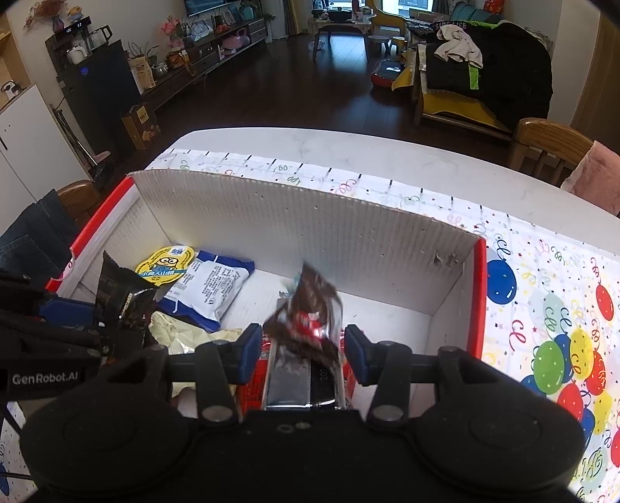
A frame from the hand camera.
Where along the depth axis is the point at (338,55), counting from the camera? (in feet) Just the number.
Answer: 8.8
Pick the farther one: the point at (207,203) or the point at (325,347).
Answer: point at (207,203)
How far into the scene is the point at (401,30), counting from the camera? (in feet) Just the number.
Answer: 9.2
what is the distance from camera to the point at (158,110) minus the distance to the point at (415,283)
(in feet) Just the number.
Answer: 6.3
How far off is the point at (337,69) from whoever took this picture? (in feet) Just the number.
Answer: 7.8
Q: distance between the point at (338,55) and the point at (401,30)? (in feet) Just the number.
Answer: 4.0
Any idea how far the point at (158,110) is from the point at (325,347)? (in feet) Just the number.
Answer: 9.2
